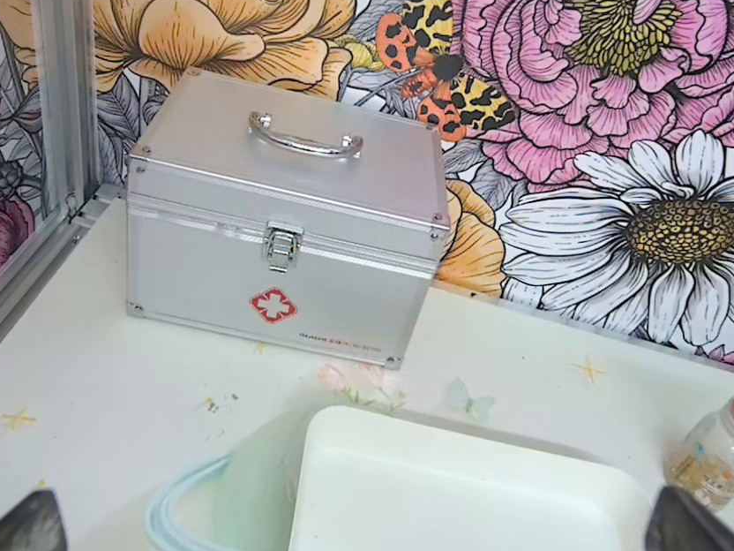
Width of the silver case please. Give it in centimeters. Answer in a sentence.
My estimate is 24.8cm.
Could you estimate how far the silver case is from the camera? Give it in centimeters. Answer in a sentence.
I'd say 45.4cm.
